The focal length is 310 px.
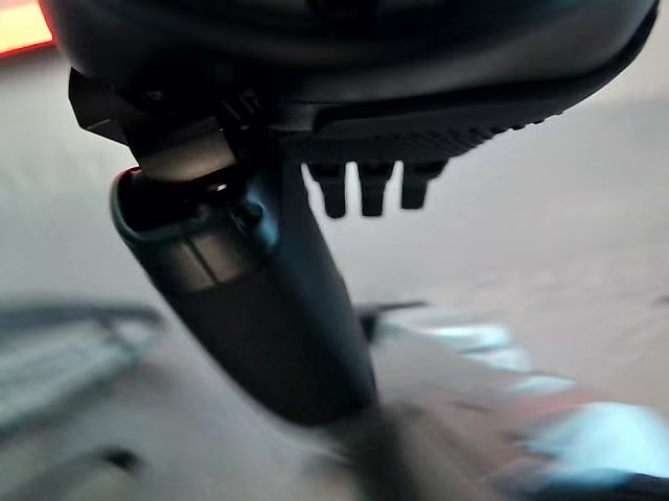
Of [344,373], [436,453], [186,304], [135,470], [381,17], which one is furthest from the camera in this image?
[135,470]

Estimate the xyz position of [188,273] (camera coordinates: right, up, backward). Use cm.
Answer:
(-2.8, -0.3, -6.0)

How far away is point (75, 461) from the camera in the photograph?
0.500 m

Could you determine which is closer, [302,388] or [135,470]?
[302,388]

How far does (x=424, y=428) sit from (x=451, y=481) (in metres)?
0.022

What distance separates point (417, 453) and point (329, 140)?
0.452ft

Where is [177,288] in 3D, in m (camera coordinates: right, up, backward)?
(-0.031, -0.006, -0.062)

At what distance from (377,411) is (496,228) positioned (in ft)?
2.019

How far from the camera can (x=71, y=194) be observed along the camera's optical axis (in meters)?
0.573

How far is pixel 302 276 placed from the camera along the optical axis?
0.228 ft

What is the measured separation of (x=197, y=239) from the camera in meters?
0.057

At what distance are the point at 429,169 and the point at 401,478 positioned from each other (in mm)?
126

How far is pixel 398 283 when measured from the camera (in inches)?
24.35

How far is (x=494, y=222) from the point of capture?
0.648 m

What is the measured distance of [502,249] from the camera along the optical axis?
647 millimetres

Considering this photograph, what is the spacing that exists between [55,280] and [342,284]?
0.670 meters

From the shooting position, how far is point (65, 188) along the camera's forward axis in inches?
22.64

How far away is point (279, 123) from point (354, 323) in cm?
5.8

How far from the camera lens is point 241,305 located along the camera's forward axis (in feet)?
0.216

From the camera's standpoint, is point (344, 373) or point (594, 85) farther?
point (344, 373)

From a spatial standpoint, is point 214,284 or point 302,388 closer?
point 214,284

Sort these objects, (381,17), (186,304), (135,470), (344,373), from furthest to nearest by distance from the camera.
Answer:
(135,470) → (344,373) → (186,304) → (381,17)

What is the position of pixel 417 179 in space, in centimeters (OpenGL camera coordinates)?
(3.4, 3.2, -12.8)
